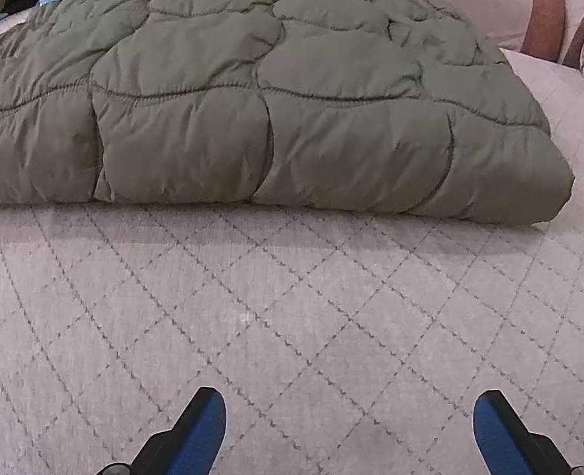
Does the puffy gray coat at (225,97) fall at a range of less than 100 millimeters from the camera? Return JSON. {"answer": false}
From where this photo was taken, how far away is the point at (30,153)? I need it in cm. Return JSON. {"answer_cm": 19.5}
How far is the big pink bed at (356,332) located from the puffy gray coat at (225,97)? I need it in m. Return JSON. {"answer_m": 0.138}
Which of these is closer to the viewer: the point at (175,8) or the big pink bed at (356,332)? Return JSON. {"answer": "big pink bed at (356,332)"}
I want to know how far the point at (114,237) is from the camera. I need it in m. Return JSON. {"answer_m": 0.228}
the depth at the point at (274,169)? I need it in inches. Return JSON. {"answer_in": 8.3}
